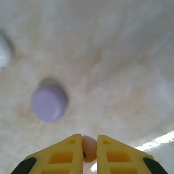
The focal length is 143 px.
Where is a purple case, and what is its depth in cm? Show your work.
Location: (49, 103)
Opposite edges: (41, 119), (57, 85)
Size in the image = √((57 − 41)² + (119 − 85)²) = 38 px
True size ≈ 4.9 cm
Depth = focal length × true size ÷ size in the image = 143 × 4.9 ÷ 38 = 18.4 cm
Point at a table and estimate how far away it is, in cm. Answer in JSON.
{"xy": [136, 54], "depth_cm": 15.4}
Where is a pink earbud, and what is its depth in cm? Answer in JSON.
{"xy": [89, 149], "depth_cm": 8.5}
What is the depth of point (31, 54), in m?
0.20
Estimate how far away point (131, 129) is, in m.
0.17
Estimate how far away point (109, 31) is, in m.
0.16
